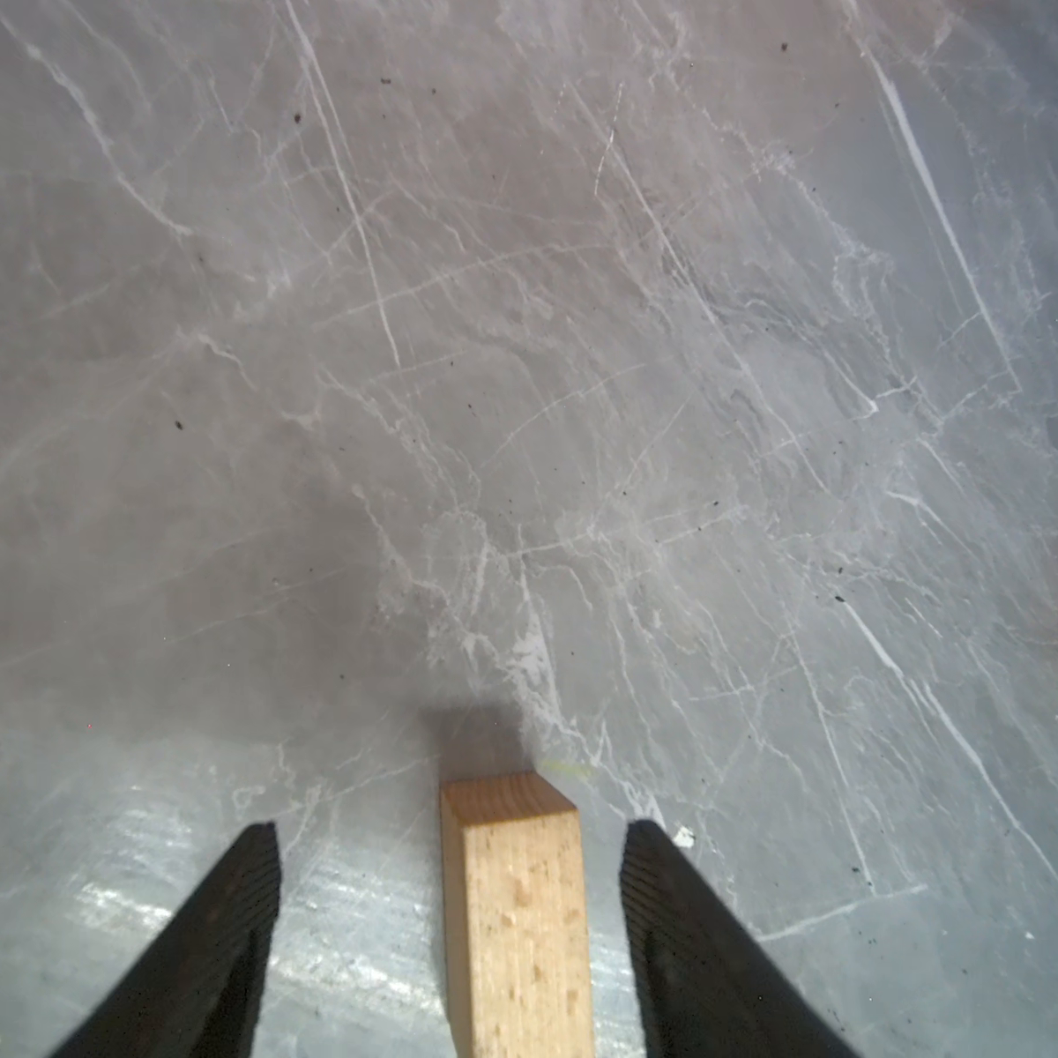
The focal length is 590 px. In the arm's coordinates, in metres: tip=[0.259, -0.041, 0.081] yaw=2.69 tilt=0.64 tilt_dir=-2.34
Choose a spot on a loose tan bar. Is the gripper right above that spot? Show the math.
Loose tan bar: at (512, 915)
Going straight down, the gripper lands at: (387, 754)
Error right in the image ≈ 0.026 m
Error up in the image ≈ -0.030 m
Image right, in the arm's axes = (cos(yaw), sin(yaw)) = (cos(2.69), sin(2.69)) = (-0.900, 0.436)
Image up, in the arm's axes = (-sin(yaw), cos(yaw)) = (-0.436, -0.900)
Move = error right · image right + error up · image up = 0.026 · (-0.900, 0.436) + (-0.030) · (-0.436, -0.900) = (-0.010, 0.038) m
Target = tip + move = (0.259, -0.041) + (-0.010, 0.038) = (0.249, -0.003) m
Length of the move = √((-0.010)² + 0.038²) = 0.039 m
Lined up (within 0.02 m)? 0.039 ≥ 0.02, so no
